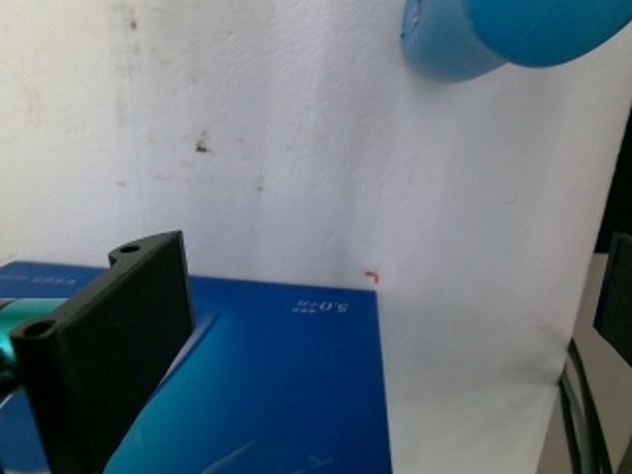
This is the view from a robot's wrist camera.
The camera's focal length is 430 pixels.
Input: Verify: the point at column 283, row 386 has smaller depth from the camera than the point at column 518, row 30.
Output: No.
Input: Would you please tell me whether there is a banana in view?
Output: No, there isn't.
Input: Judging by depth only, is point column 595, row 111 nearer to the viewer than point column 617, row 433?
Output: Yes.
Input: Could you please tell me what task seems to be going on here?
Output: Unclear; perhaps reaching for an object.
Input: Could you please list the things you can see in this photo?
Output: A white surface with small marks, a flat blue printed item, a rounded blue object, black gripper fingers and some dark cables.
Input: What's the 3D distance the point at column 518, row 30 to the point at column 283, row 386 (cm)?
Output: 16
